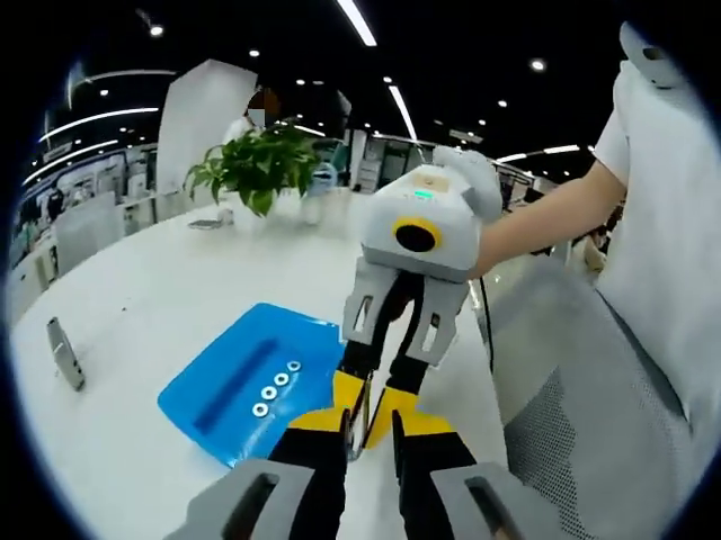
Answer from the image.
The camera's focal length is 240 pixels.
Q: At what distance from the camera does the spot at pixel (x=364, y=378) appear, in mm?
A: From the lens, the spot at pixel (x=364, y=378) is about 144 millimeters away.
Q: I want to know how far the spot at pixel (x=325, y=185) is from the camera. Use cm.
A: Seen from the camera, the spot at pixel (x=325, y=185) lies at a depth of 67.4 centimeters.
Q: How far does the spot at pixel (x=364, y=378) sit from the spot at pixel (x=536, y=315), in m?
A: The actual distance between the spot at pixel (x=536, y=315) and the spot at pixel (x=364, y=378) is close to 0.298 meters.
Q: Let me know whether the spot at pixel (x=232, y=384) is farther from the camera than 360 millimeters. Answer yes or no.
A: No.
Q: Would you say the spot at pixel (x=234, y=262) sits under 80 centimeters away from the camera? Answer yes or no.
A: Yes.
